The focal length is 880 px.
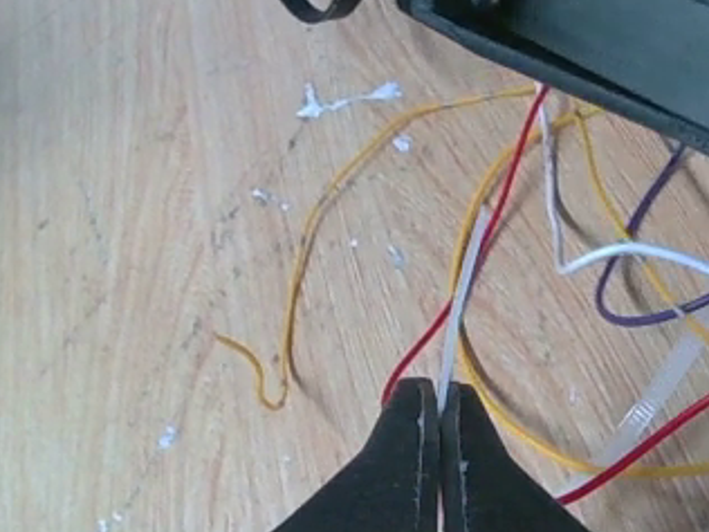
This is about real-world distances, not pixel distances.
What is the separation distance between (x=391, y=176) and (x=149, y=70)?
148 millimetres

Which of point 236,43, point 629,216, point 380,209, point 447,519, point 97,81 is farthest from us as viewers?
point 97,81

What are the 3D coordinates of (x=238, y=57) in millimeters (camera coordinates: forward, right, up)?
(332, -41, 76)

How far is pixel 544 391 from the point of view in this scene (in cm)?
19.5

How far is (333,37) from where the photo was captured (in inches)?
12.08

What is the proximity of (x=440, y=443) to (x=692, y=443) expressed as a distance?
0.271 ft

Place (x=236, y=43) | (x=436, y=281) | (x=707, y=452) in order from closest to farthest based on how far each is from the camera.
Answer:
(x=707, y=452), (x=436, y=281), (x=236, y=43)

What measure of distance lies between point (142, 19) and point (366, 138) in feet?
0.528

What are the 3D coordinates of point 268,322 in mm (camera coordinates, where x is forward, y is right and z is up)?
(256, -24, -16)

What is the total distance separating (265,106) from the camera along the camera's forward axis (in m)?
0.308

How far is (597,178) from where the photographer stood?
0.708 ft

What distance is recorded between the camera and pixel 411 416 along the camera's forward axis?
122 millimetres

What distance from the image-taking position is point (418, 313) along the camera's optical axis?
22.6cm

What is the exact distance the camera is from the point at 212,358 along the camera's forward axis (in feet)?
0.855

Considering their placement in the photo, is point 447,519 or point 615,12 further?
point 615,12

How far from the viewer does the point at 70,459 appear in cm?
27.3

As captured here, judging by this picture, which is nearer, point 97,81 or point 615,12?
point 615,12

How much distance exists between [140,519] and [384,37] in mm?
165

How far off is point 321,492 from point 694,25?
96mm

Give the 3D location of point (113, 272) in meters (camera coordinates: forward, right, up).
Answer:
(0.308, -0.080, -0.003)

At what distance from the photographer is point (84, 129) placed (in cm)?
36.8

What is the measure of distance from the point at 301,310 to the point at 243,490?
2.03 inches

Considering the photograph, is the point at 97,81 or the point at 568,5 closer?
the point at 568,5
